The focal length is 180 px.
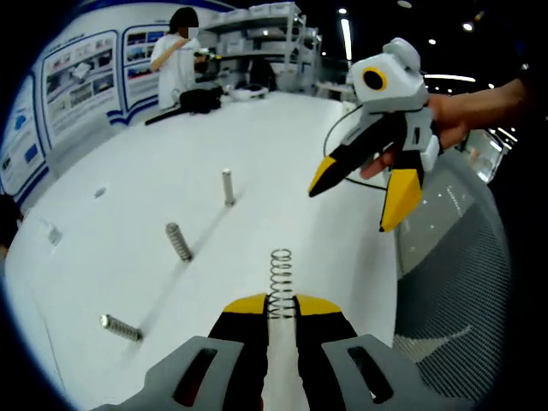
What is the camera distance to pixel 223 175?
0.774 ft

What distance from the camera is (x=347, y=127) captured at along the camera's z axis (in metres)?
0.66

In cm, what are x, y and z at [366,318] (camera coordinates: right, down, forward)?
(9.7, 11.9, 15.5)

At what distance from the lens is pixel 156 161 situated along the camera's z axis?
376 mm

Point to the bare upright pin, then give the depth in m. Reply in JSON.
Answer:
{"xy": [229, 187], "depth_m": 0.252}

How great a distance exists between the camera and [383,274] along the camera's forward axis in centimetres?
19.5

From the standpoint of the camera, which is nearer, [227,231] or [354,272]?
[354,272]

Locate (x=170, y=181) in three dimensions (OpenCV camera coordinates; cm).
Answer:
(-21.0, -5.4, 31.2)

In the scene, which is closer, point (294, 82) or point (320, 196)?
point (320, 196)

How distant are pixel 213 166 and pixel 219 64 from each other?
10.150 ft

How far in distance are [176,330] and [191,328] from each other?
17 mm

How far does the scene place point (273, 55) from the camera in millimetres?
1645

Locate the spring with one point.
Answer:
(280, 272)

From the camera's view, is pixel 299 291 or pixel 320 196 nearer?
pixel 299 291

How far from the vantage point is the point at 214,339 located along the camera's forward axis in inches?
2.18

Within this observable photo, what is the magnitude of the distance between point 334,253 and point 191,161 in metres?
0.35

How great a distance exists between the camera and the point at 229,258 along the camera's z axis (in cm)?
20.6

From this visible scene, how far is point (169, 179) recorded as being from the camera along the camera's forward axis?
31.8 cm

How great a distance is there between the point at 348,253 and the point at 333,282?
1.94 inches
